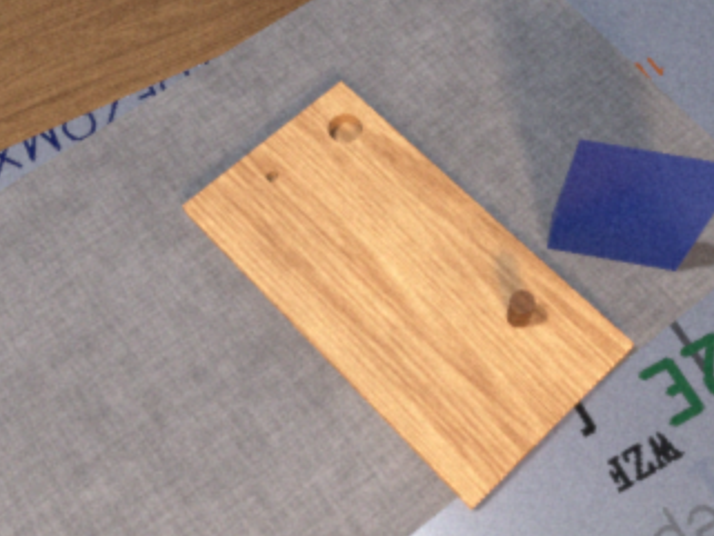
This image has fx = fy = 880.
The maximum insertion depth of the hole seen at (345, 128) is 0.8 cm.
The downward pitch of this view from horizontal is 66 degrees.
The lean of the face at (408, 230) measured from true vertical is 90 degrees.
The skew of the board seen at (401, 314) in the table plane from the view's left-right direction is 48 degrees.
